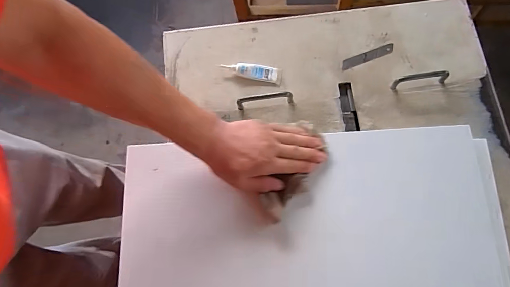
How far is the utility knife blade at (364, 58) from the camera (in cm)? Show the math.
Edge pixels: (341, 66), (393, 46)
Actual span ≈ 10.0 cm
Span in pixels = sqrt((393 - 341)^2 + (66 - 46)^2) = 56 px
Focal length ≈ 340 px
Distance = focal length * actual span / span in pixels = 340 * 10.0 / 56 = 60.7 cm
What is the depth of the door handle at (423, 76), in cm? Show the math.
Edge pixels: (391, 83), (449, 76)
Actual span ≈ 9.9 cm
Span in pixels = sqrt((449 - 391)^2 + (83 - 76)^2) = 58 px
Distance = focal length * actual span / span in pixels = 340 * 9.9 / 58 = 58.0 cm
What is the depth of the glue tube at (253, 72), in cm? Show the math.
Edge pixels: (220, 66), (280, 77)
Actual span ≈ 10.7 cm
Span in pixels = sqrt((280 - 220)^2 + (77 - 66)^2) = 61 px
Distance = focal length * actual span / span in pixels = 340 * 10.7 / 61 = 59.6 cm
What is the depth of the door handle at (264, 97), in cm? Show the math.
Edge pixels: (236, 104), (293, 97)
Actual span ≈ 9.6 cm
Span in pixels = sqrt((293 - 236)^2 + (104 - 97)^2) = 57 px
Distance = focal length * actual span / span in pixels = 340 * 9.6 / 57 = 57.3 cm
